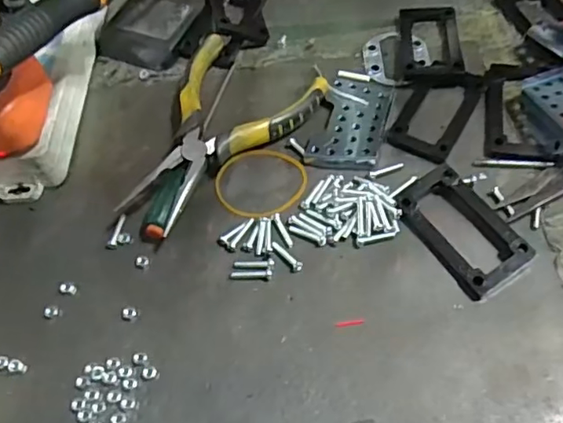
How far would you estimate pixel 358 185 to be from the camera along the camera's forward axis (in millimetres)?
330

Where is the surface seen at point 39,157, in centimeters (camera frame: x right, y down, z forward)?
(-14.6, -3.2, 33.4)

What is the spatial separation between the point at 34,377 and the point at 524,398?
24.9 centimetres

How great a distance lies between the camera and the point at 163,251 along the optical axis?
0.327m

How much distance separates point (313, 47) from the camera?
1.332 ft

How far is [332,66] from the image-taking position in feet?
1.282

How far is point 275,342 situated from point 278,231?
6.6cm

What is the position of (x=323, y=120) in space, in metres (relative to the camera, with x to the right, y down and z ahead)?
(0.028, -0.060, 0.358)

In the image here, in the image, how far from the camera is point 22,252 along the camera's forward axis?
0.333 meters

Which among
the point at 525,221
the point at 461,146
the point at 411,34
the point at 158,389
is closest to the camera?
the point at 158,389

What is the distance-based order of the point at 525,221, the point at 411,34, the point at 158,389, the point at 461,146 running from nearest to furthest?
1. the point at 158,389
2. the point at 525,221
3. the point at 461,146
4. the point at 411,34

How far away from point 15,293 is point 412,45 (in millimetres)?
308

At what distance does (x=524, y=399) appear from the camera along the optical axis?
25.9 cm

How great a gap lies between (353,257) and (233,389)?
0.097 m

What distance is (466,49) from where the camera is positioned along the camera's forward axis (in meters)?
0.387

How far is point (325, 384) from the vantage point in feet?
0.903

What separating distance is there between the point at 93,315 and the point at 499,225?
231 millimetres

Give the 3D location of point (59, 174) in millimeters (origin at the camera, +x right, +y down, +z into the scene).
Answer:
(-142, -23, 354)

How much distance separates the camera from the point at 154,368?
28.8 centimetres

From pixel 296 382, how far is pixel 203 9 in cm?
28.7

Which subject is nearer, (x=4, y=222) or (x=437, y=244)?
(x=437, y=244)

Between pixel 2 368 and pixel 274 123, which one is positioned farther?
pixel 274 123
